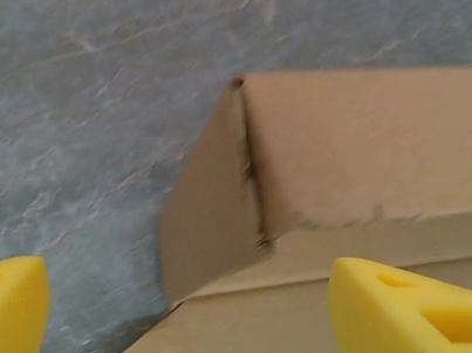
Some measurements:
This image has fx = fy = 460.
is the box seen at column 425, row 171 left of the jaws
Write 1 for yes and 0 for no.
0

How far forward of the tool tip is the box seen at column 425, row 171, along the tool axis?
That'd be 0.038 m.

